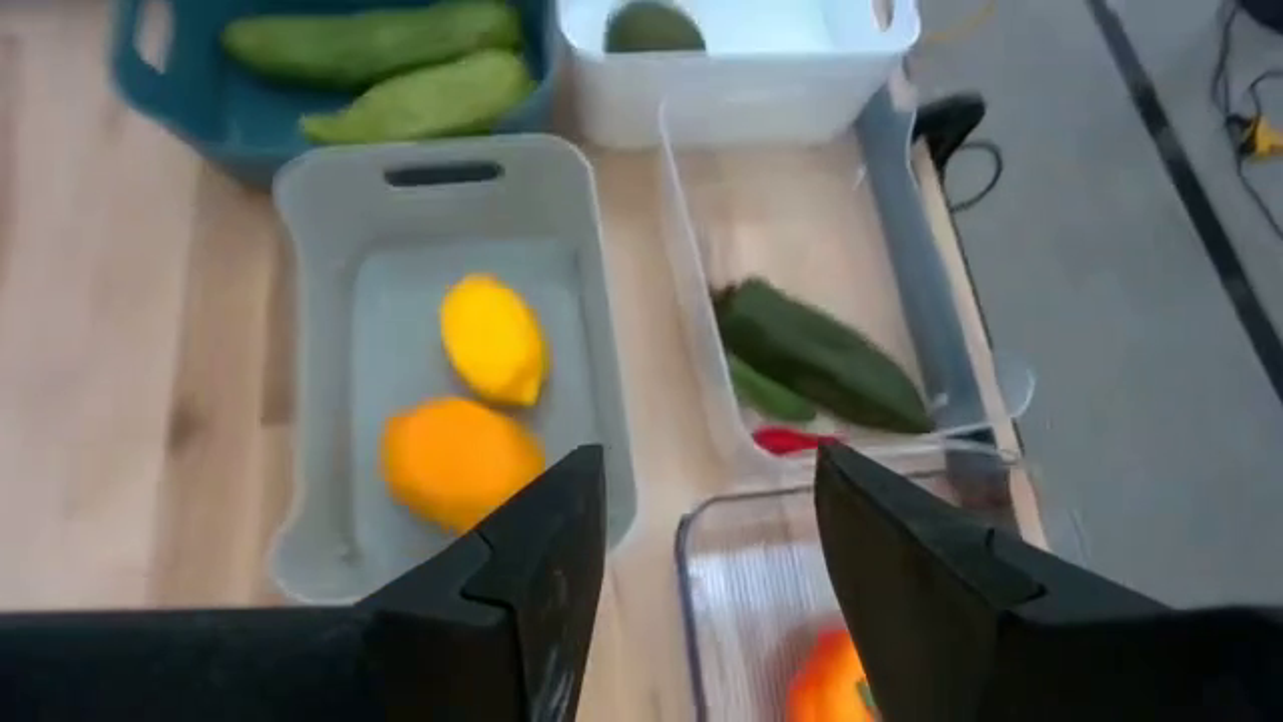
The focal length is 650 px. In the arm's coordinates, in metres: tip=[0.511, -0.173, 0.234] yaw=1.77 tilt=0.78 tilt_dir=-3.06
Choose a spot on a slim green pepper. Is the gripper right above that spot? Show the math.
Slim green pepper: at (327, 51)
Where the gripper would land: (615, 591)
Error right in the image ≈ -0.173 m
Error up in the image ≈ 0.280 m
Image right, in the arm's axes = (cos(yaw), sin(yaw)) = (cos(1.77), sin(1.77)) = (-0.198, 0.980)
Image up, in the arm's axes = (-sin(yaw), cos(yaw)) = (-0.980, -0.198)
Move = error right * image right + error up * image up = -0.173 * (-0.198, 0.980) + 0.280 * (-0.980, -0.198) = (-0.240, -0.225) m
New position = tip + move = (0.511, -0.173) + (-0.240, -0.225) = (0.271, -0.398) m
Distance to move = sqrt((-0.240)^2 + (-0.225)^2) = 0.329 m
Lined up (within 0.02 m)? 0.329 >= 0.02, so no
